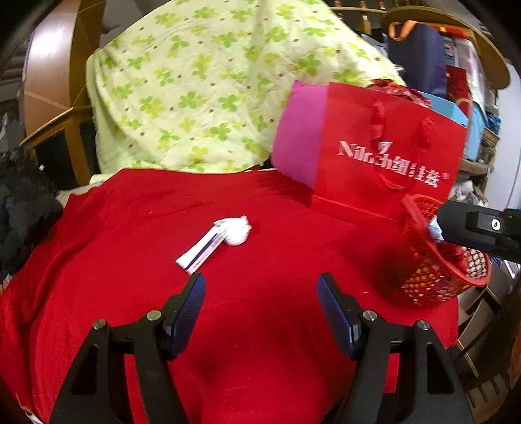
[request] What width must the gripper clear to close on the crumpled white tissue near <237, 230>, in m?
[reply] 0.059 m
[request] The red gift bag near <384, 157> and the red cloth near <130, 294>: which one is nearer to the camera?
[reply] the red cloth
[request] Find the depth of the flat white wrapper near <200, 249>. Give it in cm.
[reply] 36.3 cm
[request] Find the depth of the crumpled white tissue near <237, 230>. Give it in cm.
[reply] 40.0 cm
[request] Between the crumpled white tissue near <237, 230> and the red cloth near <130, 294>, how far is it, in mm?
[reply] 250 mm
